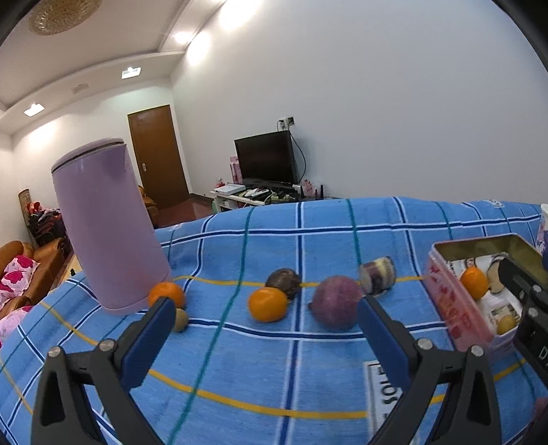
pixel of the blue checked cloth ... (257, 352)
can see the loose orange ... yes
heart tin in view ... no
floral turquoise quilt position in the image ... not in view
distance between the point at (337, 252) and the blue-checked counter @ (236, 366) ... 18.9 centimetres
